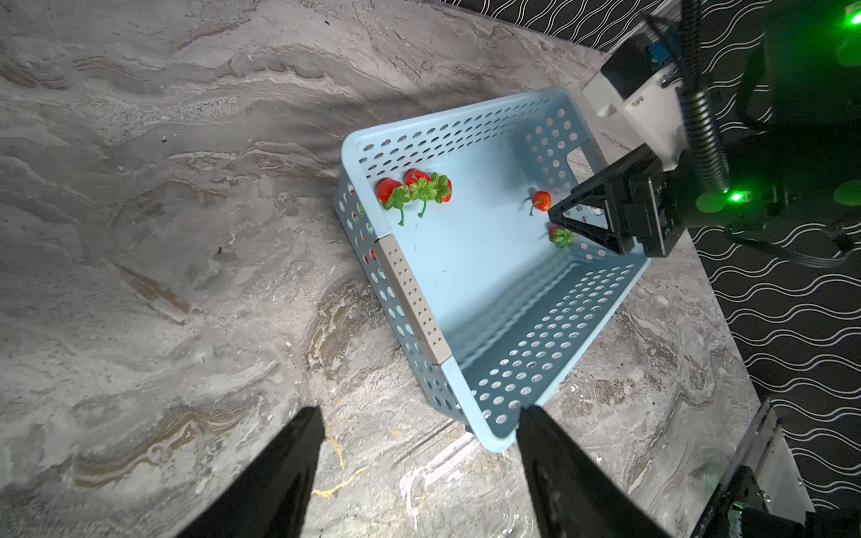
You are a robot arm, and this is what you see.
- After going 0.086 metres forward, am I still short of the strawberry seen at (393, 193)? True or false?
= true
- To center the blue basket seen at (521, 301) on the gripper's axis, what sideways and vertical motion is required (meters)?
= right by 0.110, then down by 0.108
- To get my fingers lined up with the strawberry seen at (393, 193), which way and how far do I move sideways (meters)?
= left by 0.028
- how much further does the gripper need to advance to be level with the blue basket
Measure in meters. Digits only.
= 0.219
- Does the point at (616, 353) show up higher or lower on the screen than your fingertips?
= higher
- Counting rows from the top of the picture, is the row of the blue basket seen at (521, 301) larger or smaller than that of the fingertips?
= smaller
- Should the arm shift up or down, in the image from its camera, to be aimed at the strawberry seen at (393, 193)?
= up
